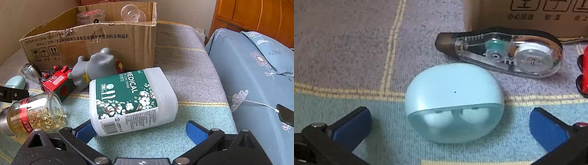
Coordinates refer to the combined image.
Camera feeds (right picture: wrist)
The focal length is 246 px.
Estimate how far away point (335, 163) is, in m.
0.066
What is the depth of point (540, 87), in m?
0.162
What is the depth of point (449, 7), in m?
0.209
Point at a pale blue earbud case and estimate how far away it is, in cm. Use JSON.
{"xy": [454, 107], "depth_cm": 12.7}
